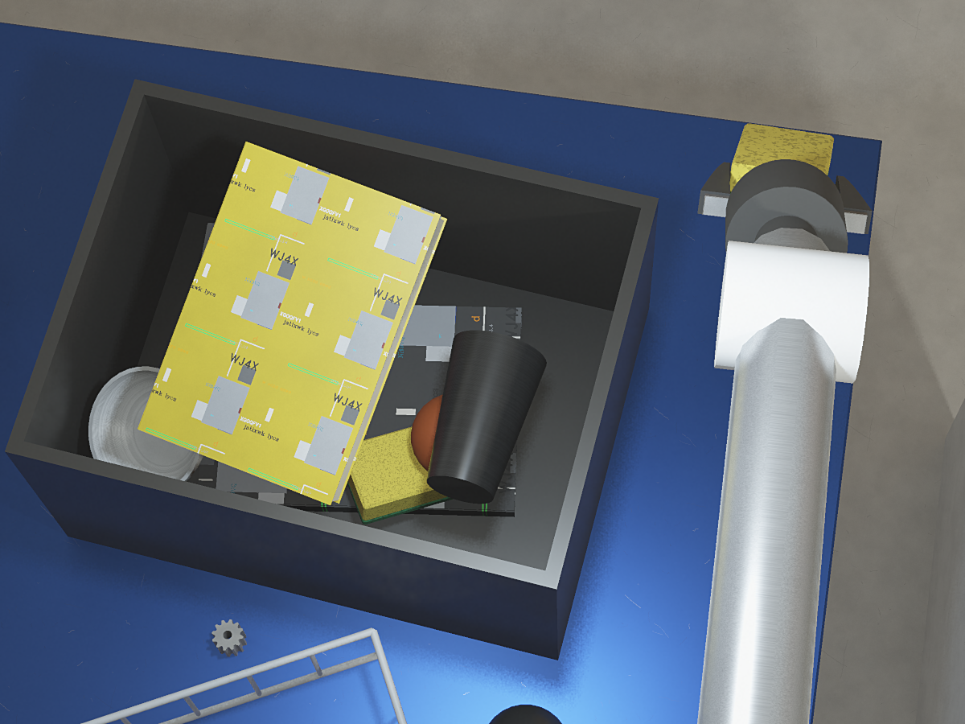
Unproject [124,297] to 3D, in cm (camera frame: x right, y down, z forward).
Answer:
(-27.7, -5.0, 180.7)

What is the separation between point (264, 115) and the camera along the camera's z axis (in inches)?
67.83

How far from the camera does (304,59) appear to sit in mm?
2827

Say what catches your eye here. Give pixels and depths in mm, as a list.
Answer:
- book (292, 323): 1662 mm
- gear (224, 636): 1801 mm

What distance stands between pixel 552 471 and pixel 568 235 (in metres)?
0.199

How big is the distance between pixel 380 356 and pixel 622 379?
8.45 inches

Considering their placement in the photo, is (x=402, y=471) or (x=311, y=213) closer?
(x=311, y=213)

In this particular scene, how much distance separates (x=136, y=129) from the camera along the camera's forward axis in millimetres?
1734

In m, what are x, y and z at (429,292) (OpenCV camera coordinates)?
(-0.043, -0.057, 1.904)

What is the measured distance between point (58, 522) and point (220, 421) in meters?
0.217

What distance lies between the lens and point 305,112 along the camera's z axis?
1.967 metres

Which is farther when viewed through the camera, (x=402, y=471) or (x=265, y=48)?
(x=265, y=48)

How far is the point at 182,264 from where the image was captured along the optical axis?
192.0 centimetres

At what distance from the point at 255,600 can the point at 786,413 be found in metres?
0.595

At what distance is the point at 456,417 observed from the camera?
1.688 meters

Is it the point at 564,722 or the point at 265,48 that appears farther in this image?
the point at 265,48

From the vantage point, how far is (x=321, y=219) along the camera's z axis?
166.1cm

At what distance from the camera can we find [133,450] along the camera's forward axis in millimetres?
1766
